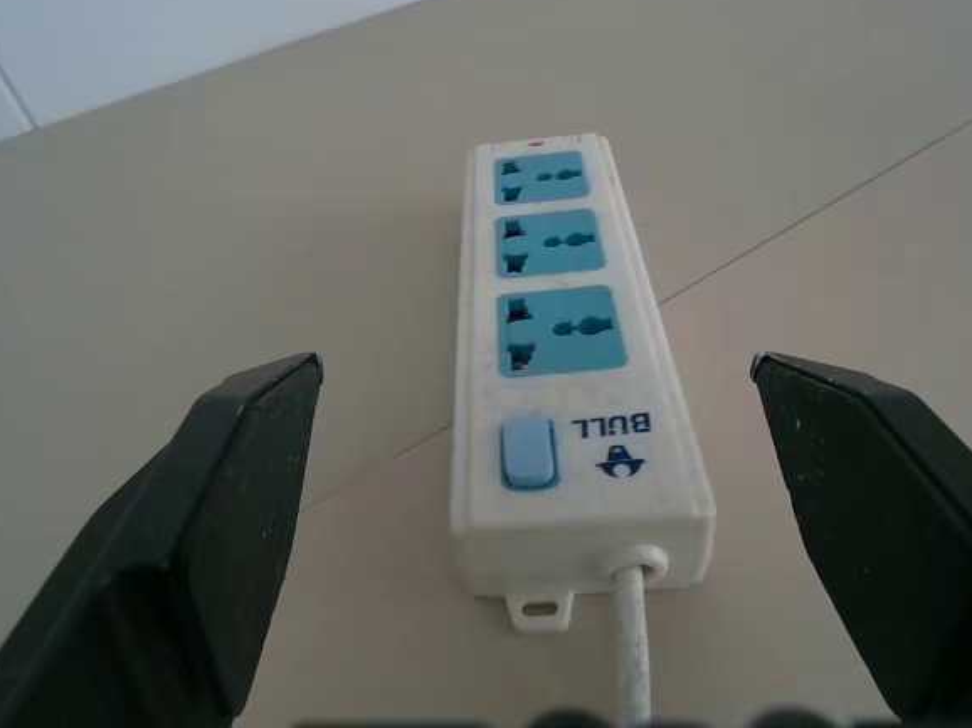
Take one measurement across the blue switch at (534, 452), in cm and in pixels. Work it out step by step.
Real size ≈ 1.1 cm
Endpoints: (502, 455), (556, 451)
Size in the image = sqrt((556 - 502)^2 + (455 - 451)^2) = 54 px
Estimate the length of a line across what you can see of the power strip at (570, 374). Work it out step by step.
Real size ≈ 5.1 cm
Endpoints: (456, 407), (668, 346)
Size in the image = sqrt((668 - 456)^2 + (407 - 346)^2) = 221 px
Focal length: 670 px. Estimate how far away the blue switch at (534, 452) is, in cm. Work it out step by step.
Depth = focal length * real size / size in the image = 670 * 1.1 / 54 = 13.6 cm
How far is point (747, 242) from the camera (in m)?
0.241
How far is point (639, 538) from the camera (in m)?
0.127
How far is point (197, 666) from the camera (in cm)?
6.5
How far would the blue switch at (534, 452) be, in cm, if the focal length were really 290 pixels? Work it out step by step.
Depth = focal length * real size / size in the image = 290 * 1.1 / 54 = 5.9 cm
